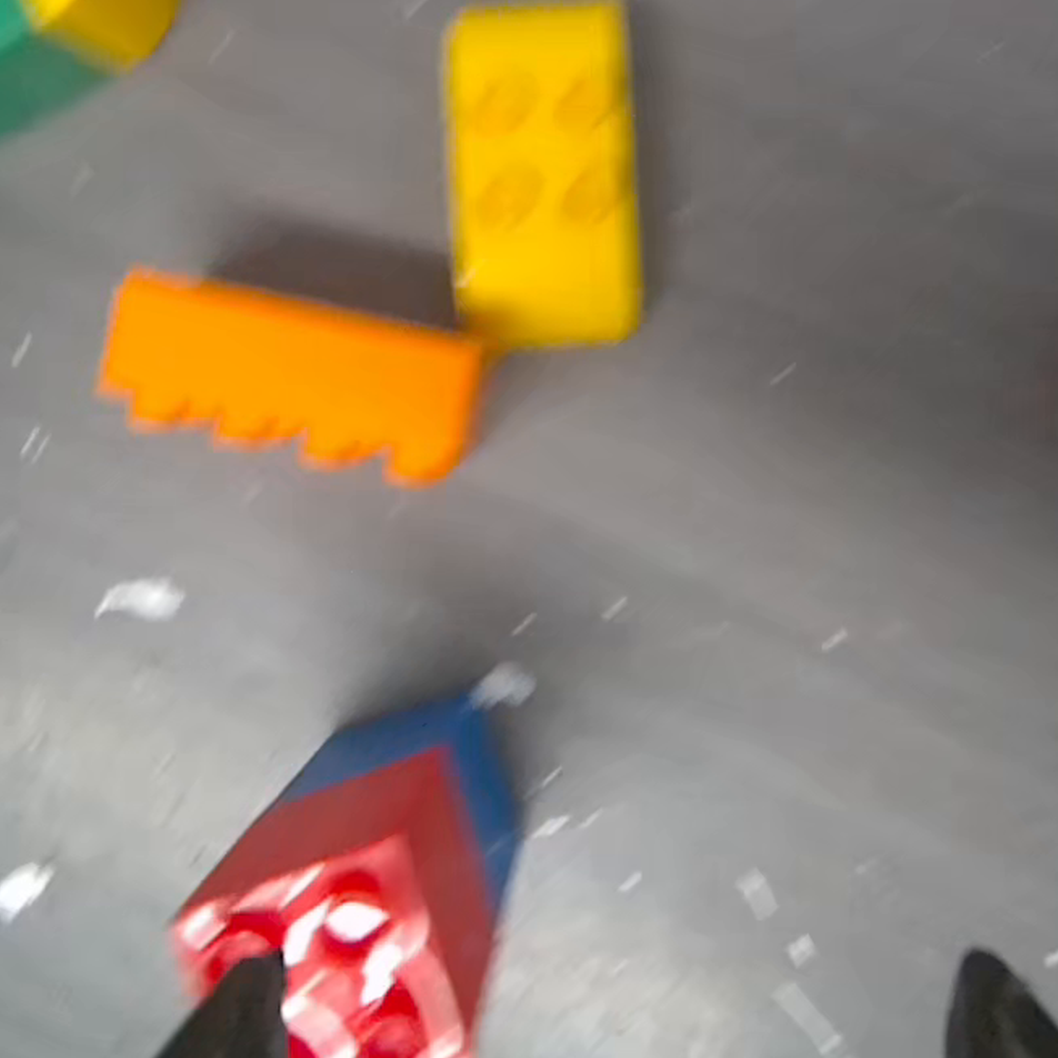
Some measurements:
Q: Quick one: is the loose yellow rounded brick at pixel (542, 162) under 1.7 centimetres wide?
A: No.
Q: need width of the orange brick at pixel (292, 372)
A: 2.4 centimetres.
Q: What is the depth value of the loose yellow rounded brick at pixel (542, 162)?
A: 19.6 centimetres.
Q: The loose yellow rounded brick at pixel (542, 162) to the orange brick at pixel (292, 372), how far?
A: 5.6 centimetres.
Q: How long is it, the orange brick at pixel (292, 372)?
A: 6.5 centimetres.
